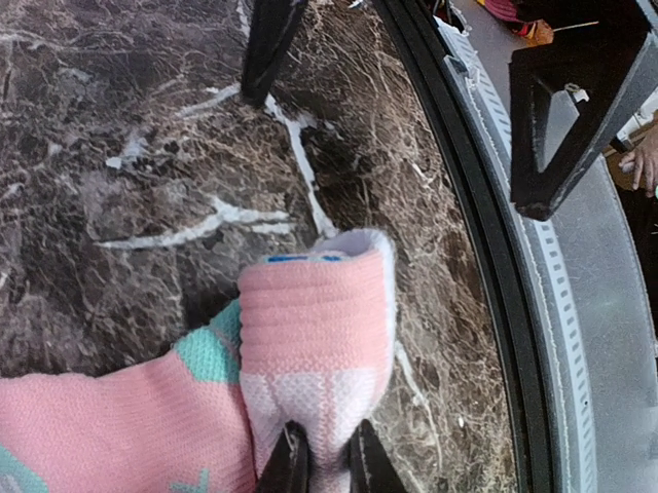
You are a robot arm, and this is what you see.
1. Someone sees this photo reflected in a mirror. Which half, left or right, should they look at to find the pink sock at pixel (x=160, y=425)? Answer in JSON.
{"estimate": "right"}
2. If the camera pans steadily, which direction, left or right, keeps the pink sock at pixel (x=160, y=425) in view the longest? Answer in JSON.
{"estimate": "left"}
